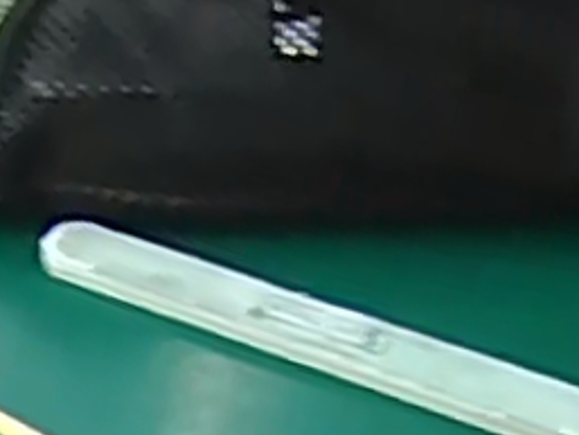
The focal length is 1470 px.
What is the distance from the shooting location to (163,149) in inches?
16.77

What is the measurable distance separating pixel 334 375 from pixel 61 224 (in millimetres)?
97

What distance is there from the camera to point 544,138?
43.8 cm

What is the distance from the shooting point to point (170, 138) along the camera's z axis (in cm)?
42.5

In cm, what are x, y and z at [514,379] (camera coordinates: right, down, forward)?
(5.8, 4.2, 38.5)

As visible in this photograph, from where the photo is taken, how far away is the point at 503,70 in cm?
43.5

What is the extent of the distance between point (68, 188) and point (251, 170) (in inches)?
2.12

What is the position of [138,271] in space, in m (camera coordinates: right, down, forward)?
(-0.043, 0.015, 0.420)

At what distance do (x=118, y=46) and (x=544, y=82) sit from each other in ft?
0.41

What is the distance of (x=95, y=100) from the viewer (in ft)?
1.37

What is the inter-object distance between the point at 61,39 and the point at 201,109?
0.145 feet

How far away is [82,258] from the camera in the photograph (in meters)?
0.42

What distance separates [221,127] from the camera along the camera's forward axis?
42.9 centimetres

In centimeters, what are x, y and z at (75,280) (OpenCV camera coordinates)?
(-6.2, 1.8, 42.3)

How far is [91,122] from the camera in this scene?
42.1cm

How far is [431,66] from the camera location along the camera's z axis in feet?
1.42
